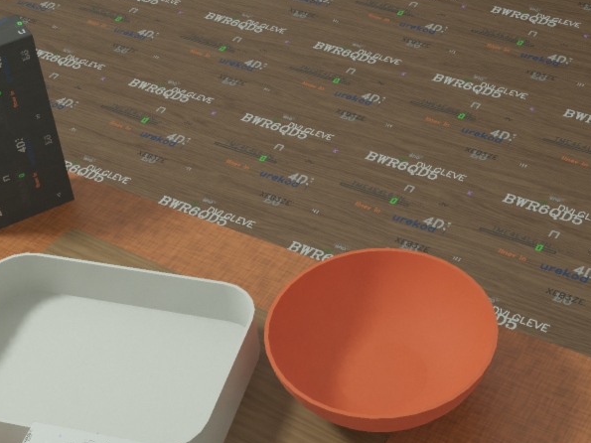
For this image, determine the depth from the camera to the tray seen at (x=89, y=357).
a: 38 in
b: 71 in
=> a: 38 in
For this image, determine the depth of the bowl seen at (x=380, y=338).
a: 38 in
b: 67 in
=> a: 38 in
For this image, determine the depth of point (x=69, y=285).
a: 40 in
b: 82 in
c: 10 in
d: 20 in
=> a: 40 in
